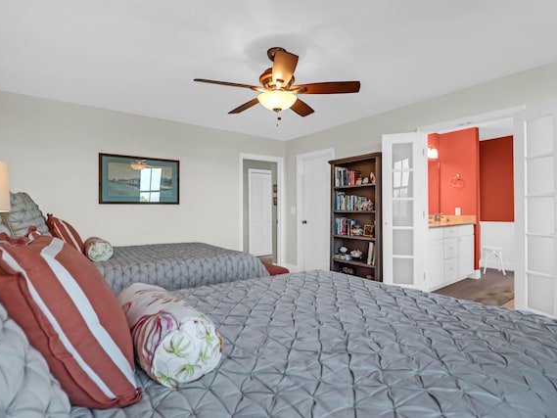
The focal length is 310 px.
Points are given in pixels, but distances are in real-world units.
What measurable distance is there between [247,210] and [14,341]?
6379 millimetres

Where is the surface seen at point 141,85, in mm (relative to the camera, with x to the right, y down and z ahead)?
(-1455, -1311, 3299)

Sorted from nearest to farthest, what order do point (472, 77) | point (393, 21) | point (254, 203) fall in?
1. point (393, 21)
2. point (472, 77)
3. point (254, 203)

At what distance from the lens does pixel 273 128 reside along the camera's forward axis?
5029 millimetres

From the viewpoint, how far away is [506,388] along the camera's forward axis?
803 millimetres

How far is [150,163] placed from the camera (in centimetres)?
438

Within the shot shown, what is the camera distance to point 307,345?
1.07 meters

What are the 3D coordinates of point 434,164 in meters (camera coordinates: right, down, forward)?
(2.99, -0.85, 5.87)

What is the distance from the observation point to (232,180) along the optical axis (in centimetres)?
516

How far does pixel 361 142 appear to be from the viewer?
4.50 meters

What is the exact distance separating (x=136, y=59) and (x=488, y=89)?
3475mm

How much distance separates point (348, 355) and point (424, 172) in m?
3.33

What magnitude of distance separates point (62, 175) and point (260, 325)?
3.71 meters

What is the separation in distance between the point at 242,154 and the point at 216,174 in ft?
2.02

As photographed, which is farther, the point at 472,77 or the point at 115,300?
the point at 472,77

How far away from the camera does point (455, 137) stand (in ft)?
18.3

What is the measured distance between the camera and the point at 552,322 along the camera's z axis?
1253 millimetres

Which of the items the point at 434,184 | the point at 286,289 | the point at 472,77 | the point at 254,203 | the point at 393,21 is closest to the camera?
the point at 286,289

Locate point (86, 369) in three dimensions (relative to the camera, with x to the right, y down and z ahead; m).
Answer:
(-0.45, 0.37, 0.73)

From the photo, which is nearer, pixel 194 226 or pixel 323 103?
pixel 323 103

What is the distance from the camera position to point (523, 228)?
2844mm

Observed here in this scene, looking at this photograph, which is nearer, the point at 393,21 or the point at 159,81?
the point at 393,21

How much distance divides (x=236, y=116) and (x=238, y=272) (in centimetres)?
243
